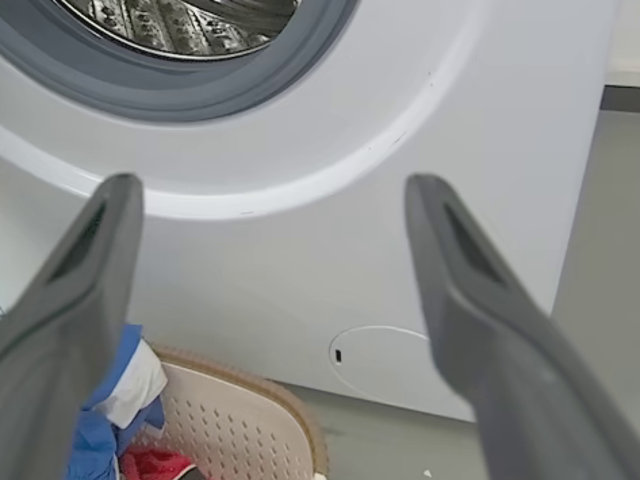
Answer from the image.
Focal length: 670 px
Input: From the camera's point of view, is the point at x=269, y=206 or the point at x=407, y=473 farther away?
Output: The point at x=407, y=473, it's more distant.
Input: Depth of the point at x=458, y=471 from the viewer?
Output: Close to 631 mm.
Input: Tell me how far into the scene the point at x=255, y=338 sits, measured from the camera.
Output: The camera is 619 mm from the point at x=255, y=338.
